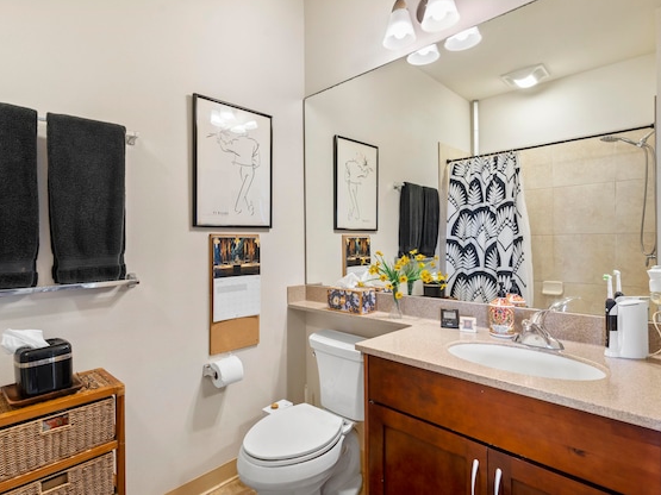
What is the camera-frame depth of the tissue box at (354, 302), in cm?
200.6
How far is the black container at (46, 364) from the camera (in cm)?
118.6
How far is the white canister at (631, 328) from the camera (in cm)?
118.8
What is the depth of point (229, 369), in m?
1.860
